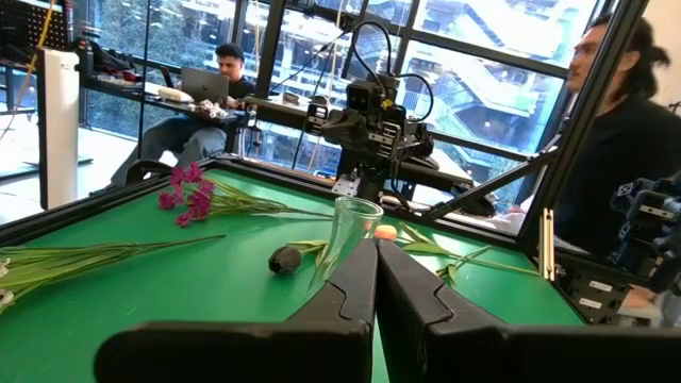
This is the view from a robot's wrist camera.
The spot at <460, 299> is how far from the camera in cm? 6.7
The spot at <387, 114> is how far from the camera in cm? 60.5
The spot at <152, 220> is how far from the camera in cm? 50.0
